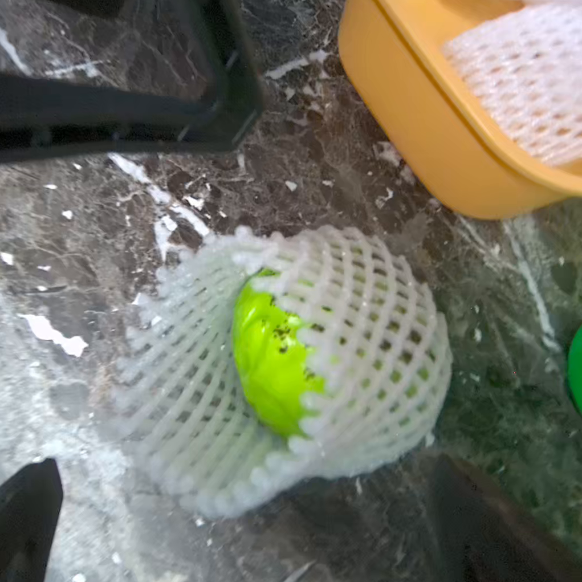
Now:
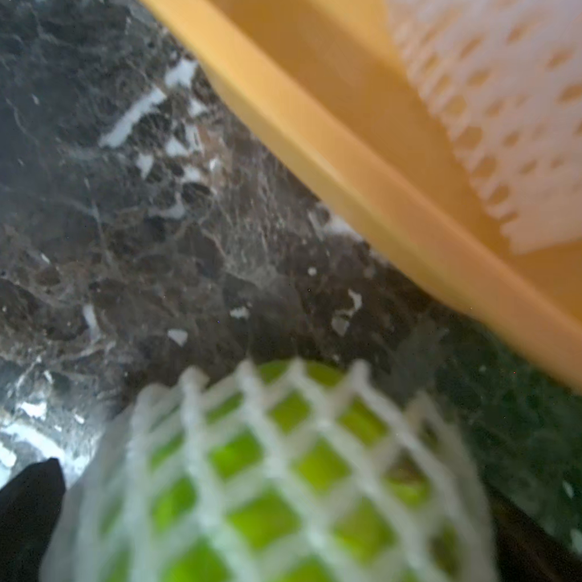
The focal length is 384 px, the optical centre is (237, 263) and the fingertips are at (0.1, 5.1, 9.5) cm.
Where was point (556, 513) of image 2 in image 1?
[469, 319]
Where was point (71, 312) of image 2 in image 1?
[230, 155]
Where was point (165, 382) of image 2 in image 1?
[280, 207]
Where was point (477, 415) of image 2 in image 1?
[440, 264]
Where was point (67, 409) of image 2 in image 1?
[216, 207]
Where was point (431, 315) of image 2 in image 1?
[425, 211]
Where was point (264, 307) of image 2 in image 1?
[341, 184]
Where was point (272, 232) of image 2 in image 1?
[352, 148]
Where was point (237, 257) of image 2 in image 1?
[332, 155]
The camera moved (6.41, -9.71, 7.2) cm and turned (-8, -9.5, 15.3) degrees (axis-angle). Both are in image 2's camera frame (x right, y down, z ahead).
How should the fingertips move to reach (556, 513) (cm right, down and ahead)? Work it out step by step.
In image 1: (469, 319)
Lens distortion: small
With the camera's turn undone = (469, 319) rotated by (8, 9.5, -15.3) degrees = (566, 189)
Shift in y = 189 - 513 = -324 px
Pixels from centre = 189 - 263 = -74 px
Depth = (focal length * move down - pixels from centre * move ahead) / shift = (384 * (-9.71) - (-74) * 7.2) / (-324) = (-3728.64 - (-532.8)) / (-324) = -3195.84 / (-324) = 9.9 cm
Right of the camera: about 8.2 cm
Down from the camera: about 6.0 cm
From the fingertips = (right, down, depth) - fingertips = (8.2, 6.0, 9.9) - (0.1, 5.1, 9.5) = (8.1, 0.9, 0.4) cm
Between the fingers? no
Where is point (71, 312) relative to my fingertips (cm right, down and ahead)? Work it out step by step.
In image 1: (230, 155)
Lens distortion: small
With the camera's turn undone = (230, 155) rotated by (8, 9.5, -15.3) degrees = (257, 92)
Shift in y = 92 - 312 = -220 px
Pixels from centre = 92 - 263 = -171 px
Depth = (focal length * move down - pixels from centre * move ahead) / shift = (384 * (-9.71) - (-171) * 7.2) / (-220) = (-3728.64 - (-1231.2)) / (-220) = -2497.44 / (-220) = 11.4 cm
Right of the camera: about -4.9 cm
Down from the camera: about 1.3 cm
From the fingertips = (right, down, depth) - fingertips = (-4.9, 1.3, 11.4) - (0.1, 5.1, 9.5) = (-5.0, -3.8, 1.9) cm
Between the fingers? no
